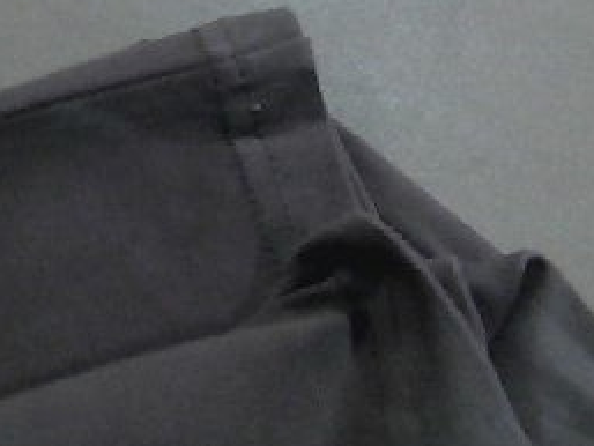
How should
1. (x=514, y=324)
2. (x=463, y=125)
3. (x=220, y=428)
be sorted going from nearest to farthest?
(x=220, y=428), (x=514, y=324), (x=463, y=125)

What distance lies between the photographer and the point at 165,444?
0.614 feet

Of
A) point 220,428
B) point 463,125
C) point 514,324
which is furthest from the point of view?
point 463,125

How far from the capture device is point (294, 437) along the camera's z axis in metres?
0.19

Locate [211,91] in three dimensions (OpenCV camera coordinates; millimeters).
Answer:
(-18, -28, 224)

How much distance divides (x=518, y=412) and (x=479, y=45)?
0.09 meters

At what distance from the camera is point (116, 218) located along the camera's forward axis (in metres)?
0.21

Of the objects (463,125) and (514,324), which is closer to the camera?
(514,324)

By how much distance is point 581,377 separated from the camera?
0.21 metres

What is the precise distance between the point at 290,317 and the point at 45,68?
7.9 cm

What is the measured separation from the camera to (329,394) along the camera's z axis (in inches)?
7.63

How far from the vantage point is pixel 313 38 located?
0.787 ft

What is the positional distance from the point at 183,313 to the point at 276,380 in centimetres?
2.6

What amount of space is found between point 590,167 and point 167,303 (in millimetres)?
94

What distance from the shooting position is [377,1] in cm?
24.6

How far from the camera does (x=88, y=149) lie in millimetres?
218

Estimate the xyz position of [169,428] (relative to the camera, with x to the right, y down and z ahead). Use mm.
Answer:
(-23, 37, 188)

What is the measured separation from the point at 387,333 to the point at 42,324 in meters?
0.07

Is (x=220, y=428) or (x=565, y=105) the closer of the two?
(x=220, y=428)

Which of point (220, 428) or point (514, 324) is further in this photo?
point (514, 324)

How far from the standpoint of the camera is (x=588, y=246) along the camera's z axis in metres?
0.23

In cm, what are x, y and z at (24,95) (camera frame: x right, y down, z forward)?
(-5.7, -2.7, 21.8)
